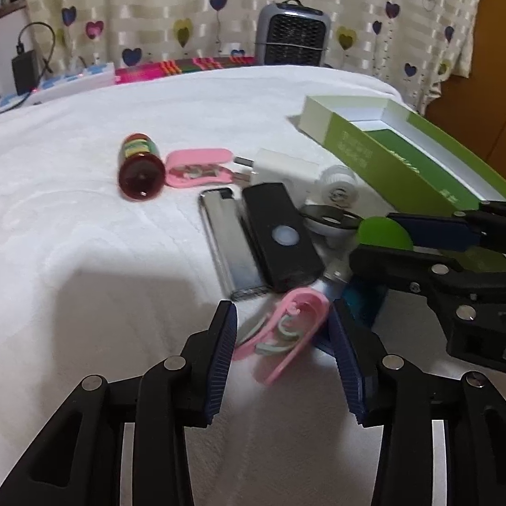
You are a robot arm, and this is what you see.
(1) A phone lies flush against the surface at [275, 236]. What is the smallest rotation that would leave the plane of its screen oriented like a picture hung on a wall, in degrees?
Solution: About 85°
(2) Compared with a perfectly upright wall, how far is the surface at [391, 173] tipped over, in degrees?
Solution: About 1°
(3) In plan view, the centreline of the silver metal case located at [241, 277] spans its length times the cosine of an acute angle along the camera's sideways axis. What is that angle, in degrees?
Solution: About 73°
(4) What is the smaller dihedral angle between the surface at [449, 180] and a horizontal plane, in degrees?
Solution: About 2°
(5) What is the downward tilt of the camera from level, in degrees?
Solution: About 53°
